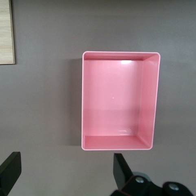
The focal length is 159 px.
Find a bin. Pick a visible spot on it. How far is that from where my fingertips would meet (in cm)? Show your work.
Where the fingertips would meet: pixel (68, 156), depth ~ 16.4 cm
Bin: pixel (121, 100), depth ~ 60.2 cm
Ahead = object depth - fingertip depth = 60.2 - 16.4 = 43.8 cm
Right of the fingertips ~ 17.1 cm
Down from the fingertips ~ -5.4 cm
Total distance = sqrt(ahead**2 + right**2 + down**2) = sqrt(43.8**2 + 17.1**2 + (-5.4)**2) = 47.3 cm
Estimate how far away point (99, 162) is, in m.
0.64
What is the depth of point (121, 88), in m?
0.60
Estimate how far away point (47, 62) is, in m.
0.57
